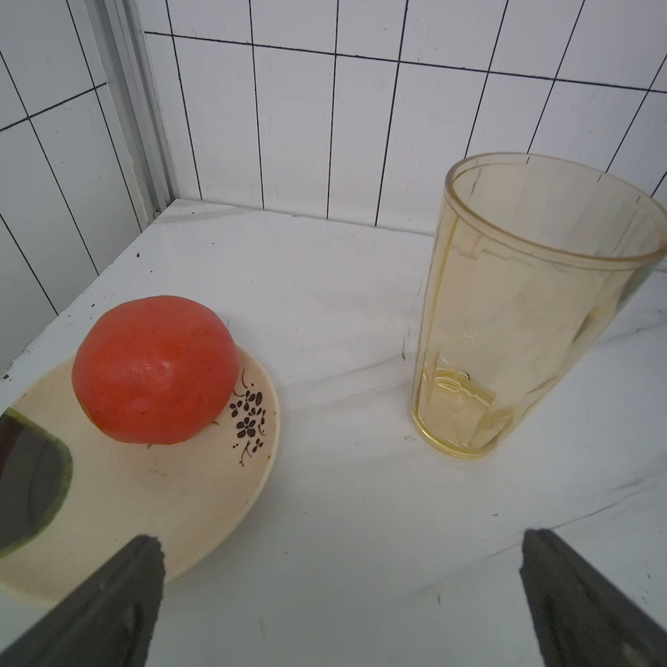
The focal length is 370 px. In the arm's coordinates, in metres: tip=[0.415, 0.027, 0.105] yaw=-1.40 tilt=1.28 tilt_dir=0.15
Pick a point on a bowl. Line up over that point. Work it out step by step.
Bowl: at (182, 519)
Where the gripper would land: (306, 628)
Error right in the picture ≈ -0.061 m
Error up in the picture ≈ 0.039 m
Picture right, in the arm's axes = (cos(yaw), sin(yaw)) = (cos(-1.40), sin(-1.40)) = (0.170, -0.985)
Picture up, in the arm's axes = (-sin(yaw), cos(yaw)) = (0.985, 0.170)
Move = error right · picture right + error up · picture up = -0.061 · (0.170, -0.985) + 0.039 · (0.985, 0.170) = (0.028, 0.067) m
Target = tip + move = (0.415, 0.027) + (0.028, 0.067) = (0.443, 0.094) m
Distance to move = √(0.028² + 0.067²) = 0.073 m
Lined up already (within 0.02 m)? 0.073 ≥ 0.02, so no
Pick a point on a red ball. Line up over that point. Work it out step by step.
Red ball: at (156, 369)
Where the gripper would land: (306, 628)
Error right in the picture ≈ -0.073 m
Error up in the picture ≈ 0.079 m
Picture right, in the arm's axes = (cos(yaw), sin(yaw)) = (cos(-1.40), sin(-1.40)) = (0.170, -0.985)
Picture up, in the arm's axes = (-sin(yaw), cos(yaw)) = (0.985, 0.170)
Move = error right · picture right + error up · picture up = -0.073 · (0.170, -0.985) + 0.079 · (0.985, 0.170) = (0.065, 0.085) m
Target = tip + move = (0.415, 0.027) + (0.065, 0.085) = (0.480, 0.112) m
Distance to move = √(0.065² + 0.085²) = 0.107 m
Lined up already (within 0.02 m)? 0.107 ≥ 0.02, so no
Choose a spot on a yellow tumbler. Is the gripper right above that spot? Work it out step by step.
Yellow tumbler: at (539, 299)
Where the gripper would land: (306, 628)
Error right in the picture ≈ 0.072 m
Error up in the picture ≈ 0.066 m
Picture right, in the arm's axes = (cos(yaw), sin(yaw)) = (cos(-1.40), sin(-1.40)) = (0.170, -0.985)
Picture up, in the arm's axes = (-sin(yaw), cos(yaw)) = (0.985, 0.170)
Move = error right · picture right + error up · picture up = 0.072 · (0.170, -0.985) + 0.066 · (0.985, 0.170) = (0.077, -0.060) m
Target = tip + move = (0.415, 0.027) + (0.077, -0.060) = (0.492, -0.033) m
Distance to move = √(0.077² + (-0.060)²) = 0.098 m
Lined up (within 0.02 m)? 0.098 ≥ 0.02, so no
